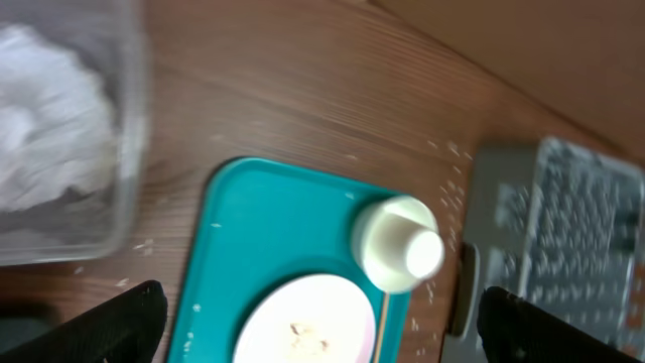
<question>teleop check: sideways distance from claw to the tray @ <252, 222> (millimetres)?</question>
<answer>It's 78 mm to the left.</answer>
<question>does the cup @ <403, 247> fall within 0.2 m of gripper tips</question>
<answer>No</answer>
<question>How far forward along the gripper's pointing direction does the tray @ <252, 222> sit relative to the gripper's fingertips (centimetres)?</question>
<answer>Roughly 23.5 cm ahead of the tips.</answer>
